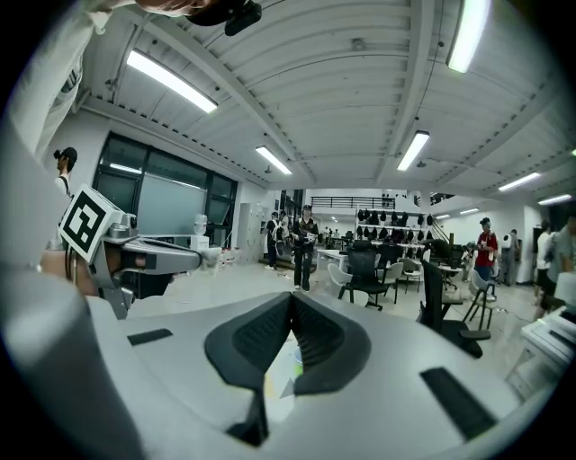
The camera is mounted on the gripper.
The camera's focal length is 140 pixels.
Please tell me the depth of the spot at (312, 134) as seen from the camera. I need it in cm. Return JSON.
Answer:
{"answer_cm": 211.3}
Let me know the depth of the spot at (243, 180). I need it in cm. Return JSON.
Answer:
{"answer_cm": 390.6}
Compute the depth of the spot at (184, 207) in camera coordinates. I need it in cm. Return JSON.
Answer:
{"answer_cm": 276.4}
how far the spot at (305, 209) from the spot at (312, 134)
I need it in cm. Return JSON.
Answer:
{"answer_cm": 137.9}
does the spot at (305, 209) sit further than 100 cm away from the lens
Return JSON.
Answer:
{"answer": true}
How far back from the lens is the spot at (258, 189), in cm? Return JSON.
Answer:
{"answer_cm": 456.0}
